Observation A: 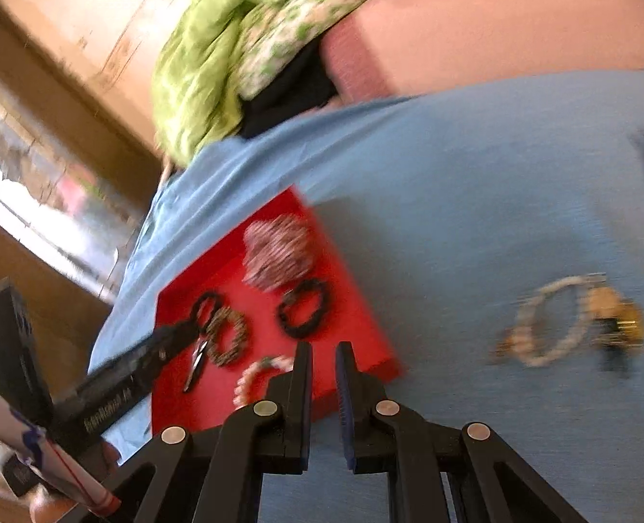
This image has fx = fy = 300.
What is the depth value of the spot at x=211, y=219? Approximately 464 mm.
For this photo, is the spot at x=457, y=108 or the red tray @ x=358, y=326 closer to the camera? The red tray @ x=358, y=326, I think.
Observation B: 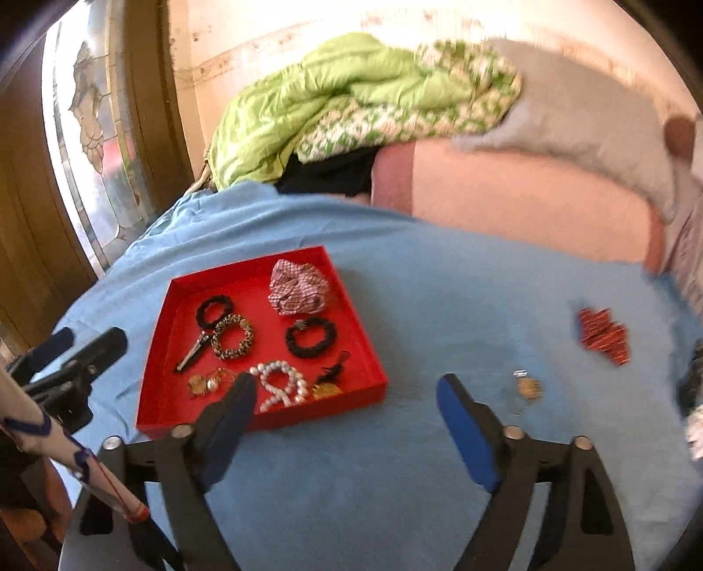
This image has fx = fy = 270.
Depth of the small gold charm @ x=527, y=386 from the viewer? Looks like 223 mm.
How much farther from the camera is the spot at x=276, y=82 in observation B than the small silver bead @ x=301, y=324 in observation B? Just about 251 mm.
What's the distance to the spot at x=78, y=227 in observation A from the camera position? About 766 mm from the camera.
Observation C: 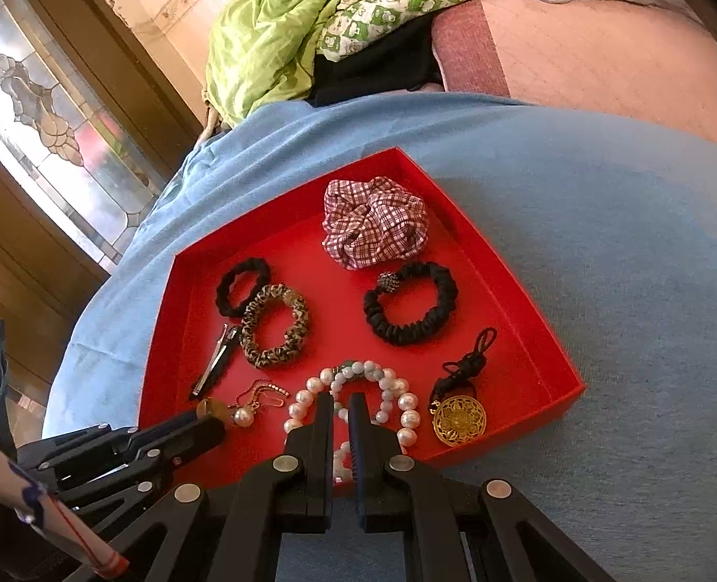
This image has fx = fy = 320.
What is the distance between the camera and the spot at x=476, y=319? 164 mm, roughly.
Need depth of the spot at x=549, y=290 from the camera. Approximately 160 mm.
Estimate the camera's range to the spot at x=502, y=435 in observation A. It's 123 mm away.
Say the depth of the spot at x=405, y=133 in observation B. Looks like 477 mm.
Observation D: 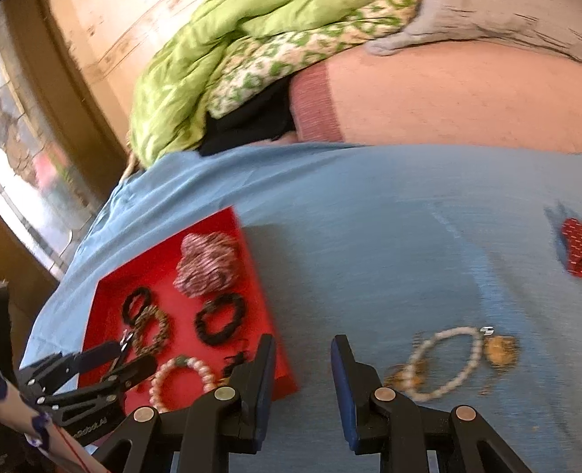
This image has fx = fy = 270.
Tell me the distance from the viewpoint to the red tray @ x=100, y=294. Looks like 313 mm.
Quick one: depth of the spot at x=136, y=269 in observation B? Maybe 407 mm.
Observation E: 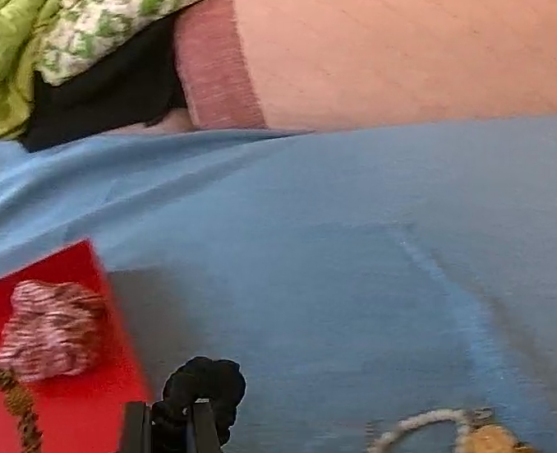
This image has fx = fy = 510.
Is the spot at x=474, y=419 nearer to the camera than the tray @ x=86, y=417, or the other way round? The nearer one is the spot at x=474, y=419.
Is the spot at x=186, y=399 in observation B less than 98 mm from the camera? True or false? false
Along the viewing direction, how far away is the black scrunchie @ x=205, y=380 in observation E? About 125 mm.
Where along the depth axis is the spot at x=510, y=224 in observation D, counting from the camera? That's 213 mm.
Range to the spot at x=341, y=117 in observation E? About 545 mm.
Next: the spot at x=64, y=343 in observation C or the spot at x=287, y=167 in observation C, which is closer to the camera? Going with the spot at x=287, y=167 in observation C.
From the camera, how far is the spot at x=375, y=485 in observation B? Roughly 175 mm.
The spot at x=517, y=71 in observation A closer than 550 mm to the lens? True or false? true
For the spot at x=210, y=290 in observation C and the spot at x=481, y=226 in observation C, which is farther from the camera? The spot at x=210, y=290 in observation C is further.
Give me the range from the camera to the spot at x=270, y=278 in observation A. It's 272 mm away.
